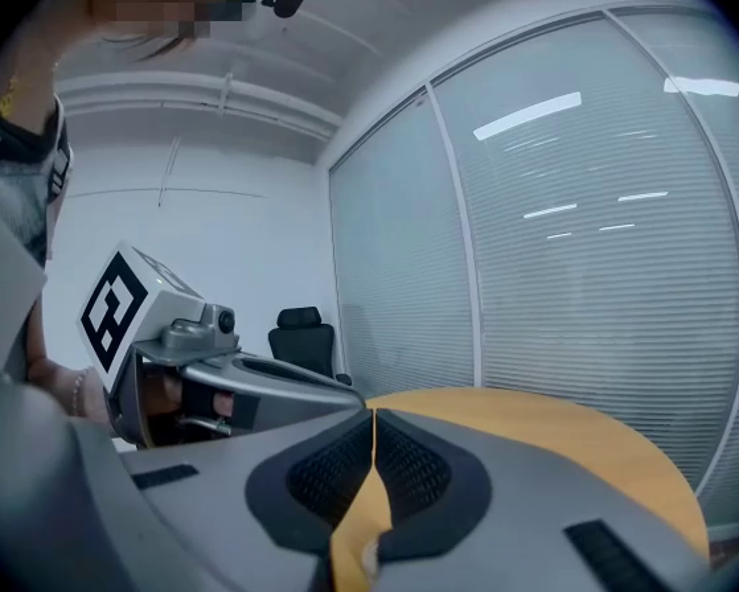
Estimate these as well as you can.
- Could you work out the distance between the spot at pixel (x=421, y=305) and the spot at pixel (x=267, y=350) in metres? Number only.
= 1.22
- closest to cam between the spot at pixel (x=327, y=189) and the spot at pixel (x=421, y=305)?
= spot at pixel (x=421, y=305)
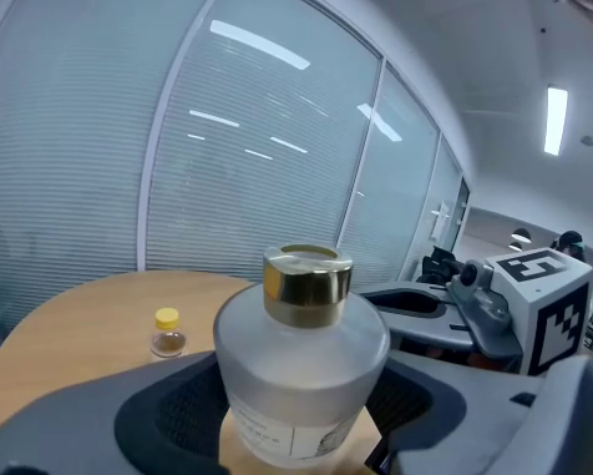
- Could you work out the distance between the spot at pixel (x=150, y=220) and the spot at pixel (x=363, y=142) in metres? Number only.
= 1.25
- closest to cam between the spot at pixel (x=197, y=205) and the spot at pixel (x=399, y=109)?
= spot at pixel (x=197, y=205)
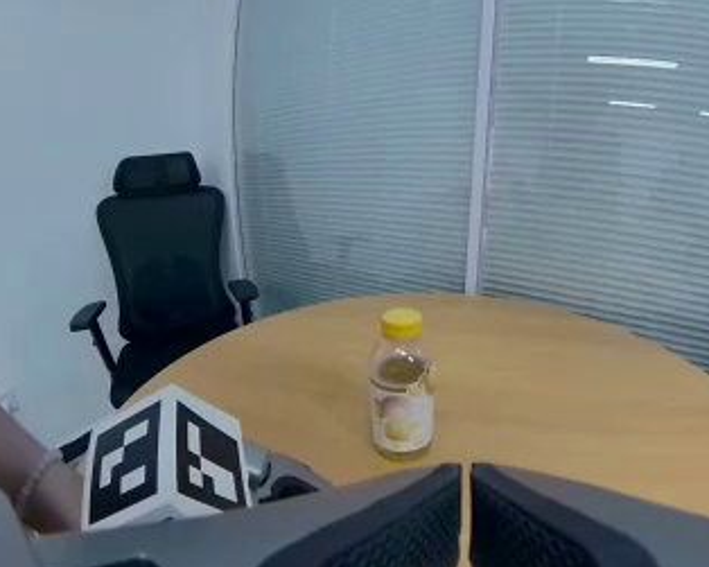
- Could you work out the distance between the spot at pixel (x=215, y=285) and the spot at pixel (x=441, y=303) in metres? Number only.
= 1.07
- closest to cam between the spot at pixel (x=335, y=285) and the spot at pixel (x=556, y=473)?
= spot at pixel (x=556, y=473)
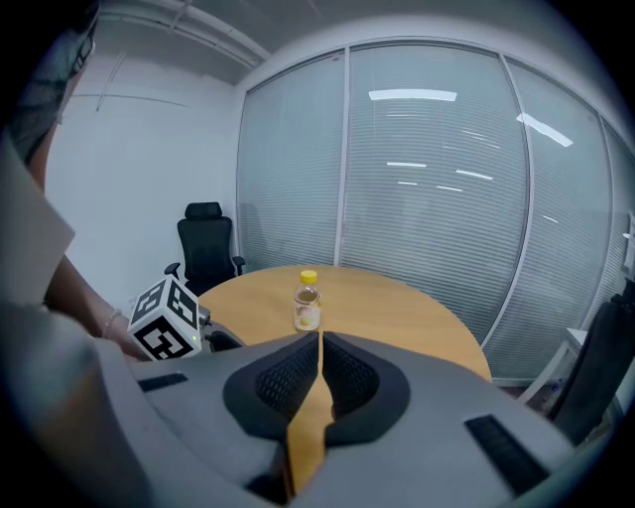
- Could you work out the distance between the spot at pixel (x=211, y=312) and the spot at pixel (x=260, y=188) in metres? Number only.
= 1.06
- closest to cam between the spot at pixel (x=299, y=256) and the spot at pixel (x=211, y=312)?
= spot at pixel (x=211, y=312)
